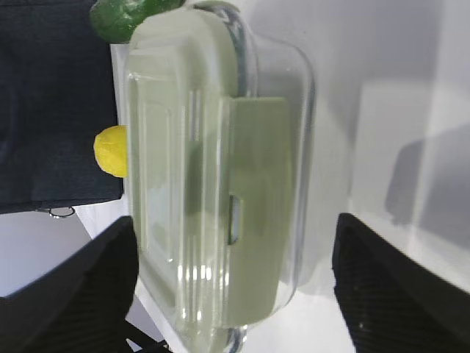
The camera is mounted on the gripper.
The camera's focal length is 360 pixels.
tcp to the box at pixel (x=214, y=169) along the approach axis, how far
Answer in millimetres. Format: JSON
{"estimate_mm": 15}
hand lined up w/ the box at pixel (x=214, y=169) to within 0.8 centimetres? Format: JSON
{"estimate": false}
